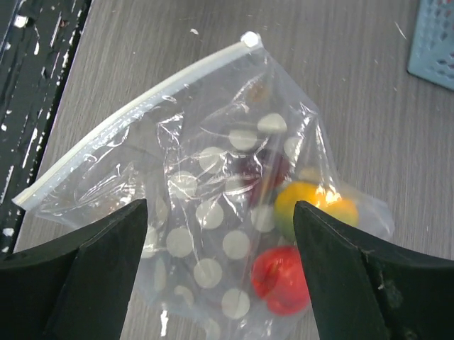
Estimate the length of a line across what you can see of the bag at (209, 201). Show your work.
Real span ≈ 23.0 cm
Edges: (125, 106), (305, 309)
Span in the image = √((305 - 125)² + (309 - 106)²) = 271 px
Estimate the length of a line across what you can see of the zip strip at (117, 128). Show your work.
Real span ≈ 25.5 cm
Edges: (14, 202), (254, 33)
Span in the image = √((254 - 14)² + (202 - 33)²) = 294 px
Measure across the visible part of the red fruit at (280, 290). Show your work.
Real span ≈ 5.8 cm
Edges: (270, 249), (286, 314)
Span in the image = √((286 - 270)² + (314 - 249)²) = 67 px
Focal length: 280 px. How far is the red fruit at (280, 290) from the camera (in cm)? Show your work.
Distance from the camera = focal length × real span / span in the image = 280 × 5.8 / 67 = 24.2 cm
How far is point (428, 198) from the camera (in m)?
0.335
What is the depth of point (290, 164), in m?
0.313
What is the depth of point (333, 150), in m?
0.324
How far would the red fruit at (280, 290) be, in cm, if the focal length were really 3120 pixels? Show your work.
Distance from the camera = focal length × real span / span in the image = 3120 × 5.8 / 67 = 270.1 cm
